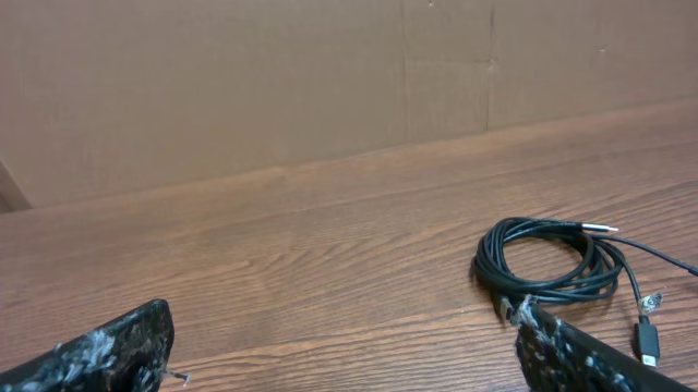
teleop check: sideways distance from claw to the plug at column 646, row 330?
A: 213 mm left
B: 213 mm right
B
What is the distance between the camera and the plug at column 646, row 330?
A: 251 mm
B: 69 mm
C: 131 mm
A
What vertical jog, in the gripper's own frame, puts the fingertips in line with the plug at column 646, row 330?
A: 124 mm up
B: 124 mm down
B
